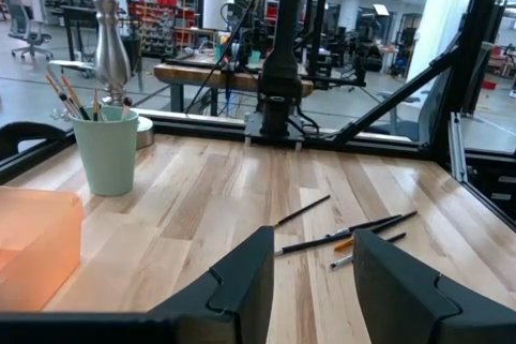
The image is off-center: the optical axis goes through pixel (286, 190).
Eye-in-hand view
Taking the camera as the origin, where is the green cup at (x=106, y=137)? Express it as x, y, z in metres along x right, y down, z forward.
(-0.226, -0.067, 0.434)

